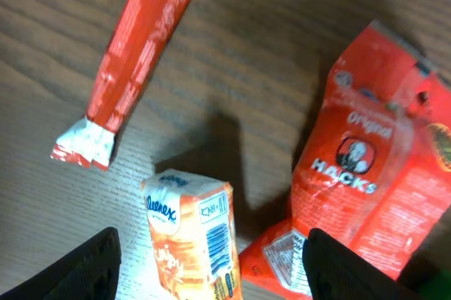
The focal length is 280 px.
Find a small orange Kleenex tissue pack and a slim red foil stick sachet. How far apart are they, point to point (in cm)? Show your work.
Small orange Kleenex tissue pack: pixel (194, 240), depth ≈ 13.3 cm
Slim red foil stick sachet: pixel (133, 67), depth ≈ 15.5 cm
Offset in the image plane ≈ 9.5 cm
Depth offset = 15.5 - 13.3 = 2.2 cm
Straight-line distance = √(offset in the image plane² + depth offset²) = √(9.5² + 2.2²) = 9.8 cm
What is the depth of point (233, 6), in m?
0.159
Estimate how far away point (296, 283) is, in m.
0.146
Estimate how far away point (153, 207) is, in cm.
14.0
